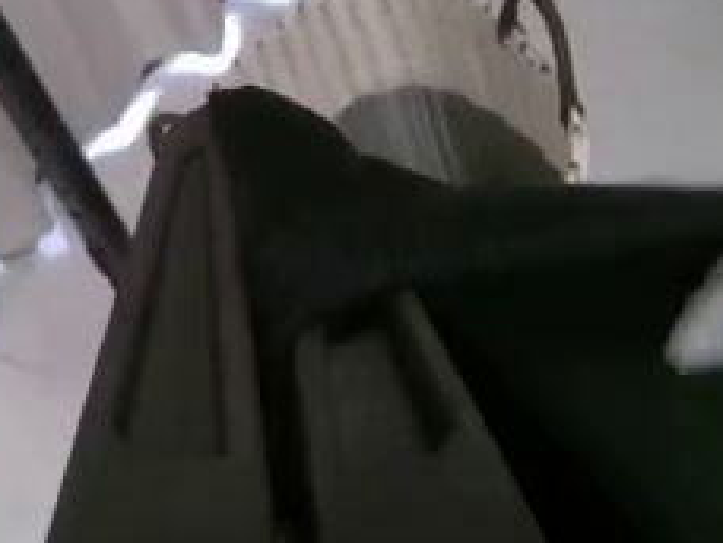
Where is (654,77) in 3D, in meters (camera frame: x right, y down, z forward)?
(0.397, -0.273, 1.523)

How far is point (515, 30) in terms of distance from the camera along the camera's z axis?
36.40 inches

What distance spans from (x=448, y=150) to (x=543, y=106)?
269 millimetres

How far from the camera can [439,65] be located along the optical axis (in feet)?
3.676

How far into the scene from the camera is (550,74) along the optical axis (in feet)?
2.930

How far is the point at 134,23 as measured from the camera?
5.427 ft

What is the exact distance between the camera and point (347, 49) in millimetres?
1124

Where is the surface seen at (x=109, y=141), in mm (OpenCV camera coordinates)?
(-418, -215, 1671)

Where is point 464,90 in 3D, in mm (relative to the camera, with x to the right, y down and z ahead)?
(103, -191, 1114)

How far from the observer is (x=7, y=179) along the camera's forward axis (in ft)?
4.848

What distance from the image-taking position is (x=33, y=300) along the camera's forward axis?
149.2 centimetres

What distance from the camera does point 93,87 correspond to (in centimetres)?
163.1

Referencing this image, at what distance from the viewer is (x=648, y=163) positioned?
4.697 ft
